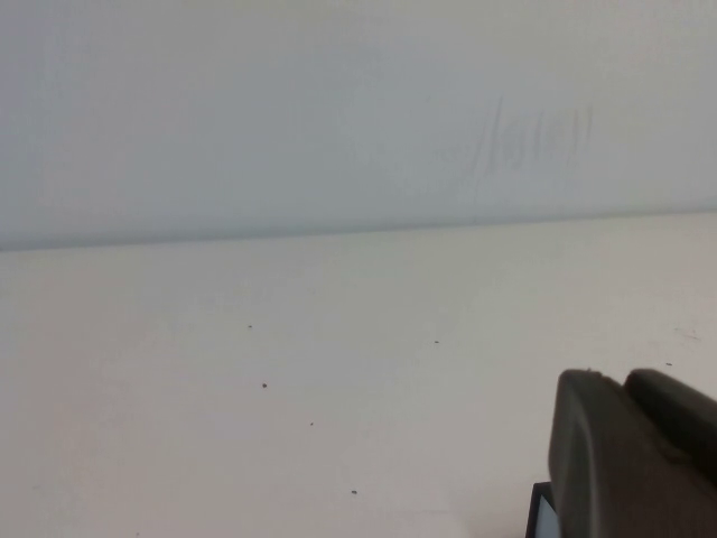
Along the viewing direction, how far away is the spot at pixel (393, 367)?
Approximately 505 mm.
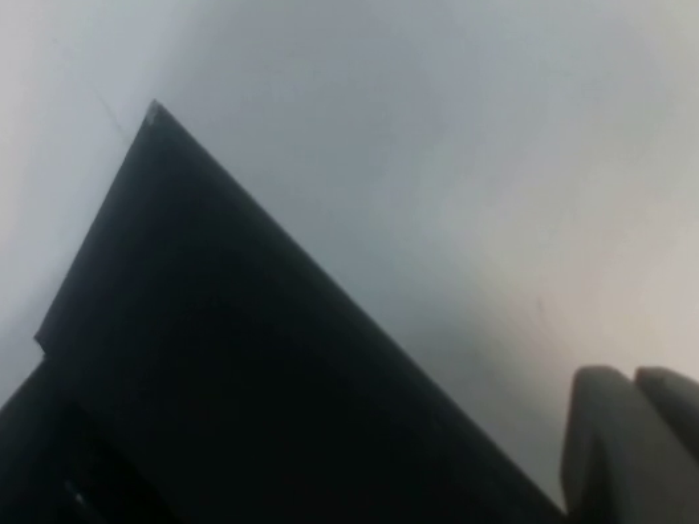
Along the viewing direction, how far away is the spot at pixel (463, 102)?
Approximately 206 mm.
